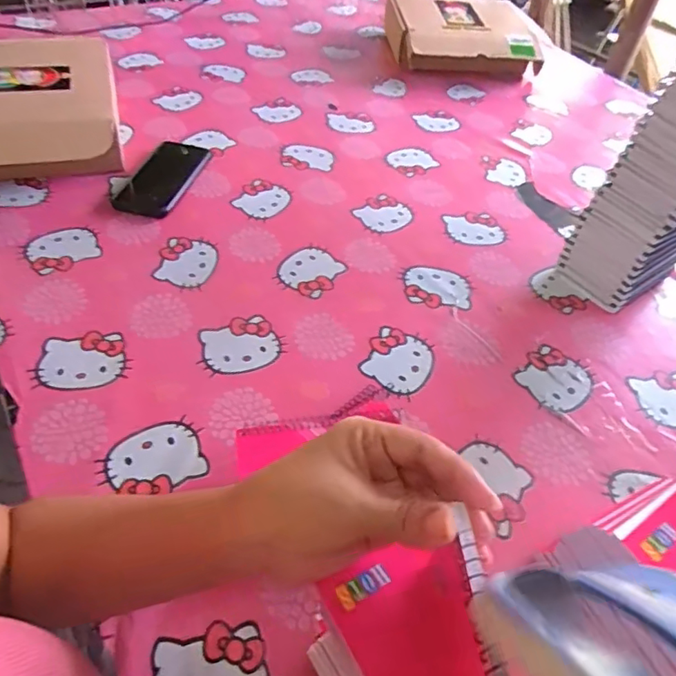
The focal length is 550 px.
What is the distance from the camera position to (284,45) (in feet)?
3.691

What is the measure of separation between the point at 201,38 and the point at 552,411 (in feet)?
3.290

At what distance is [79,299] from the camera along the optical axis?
606 mm

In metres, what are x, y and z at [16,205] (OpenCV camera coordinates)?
(-0.412, -0.170, 0.709)

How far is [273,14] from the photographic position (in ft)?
4.265

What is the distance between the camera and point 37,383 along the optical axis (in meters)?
0.523

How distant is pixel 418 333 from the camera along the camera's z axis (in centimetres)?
61.3

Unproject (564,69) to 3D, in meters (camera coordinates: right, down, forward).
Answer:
(0.496, -0.588, 1.199)

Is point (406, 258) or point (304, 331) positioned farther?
point (406, 258)

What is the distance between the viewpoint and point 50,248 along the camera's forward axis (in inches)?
25.74

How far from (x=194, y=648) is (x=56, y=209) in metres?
0.564

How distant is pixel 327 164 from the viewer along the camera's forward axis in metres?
0.833

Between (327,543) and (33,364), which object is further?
(33,364)

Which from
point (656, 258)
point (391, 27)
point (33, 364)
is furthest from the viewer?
point (391, 27)

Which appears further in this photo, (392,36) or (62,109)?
(392,36)

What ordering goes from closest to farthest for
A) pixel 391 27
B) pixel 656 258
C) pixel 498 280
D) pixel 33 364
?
pixel 33 364 < pixel 656 258 < pixel 498 280 < pixel 391 27

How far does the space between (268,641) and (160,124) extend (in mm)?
768

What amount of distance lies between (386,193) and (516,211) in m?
0.189

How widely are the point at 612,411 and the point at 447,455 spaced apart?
15.07 inches

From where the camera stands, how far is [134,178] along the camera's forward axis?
2.441ft

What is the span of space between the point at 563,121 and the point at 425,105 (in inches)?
10.36

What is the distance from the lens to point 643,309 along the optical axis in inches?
26.56

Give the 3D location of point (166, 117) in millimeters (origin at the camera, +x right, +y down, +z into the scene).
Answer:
(-275, -356, 887)
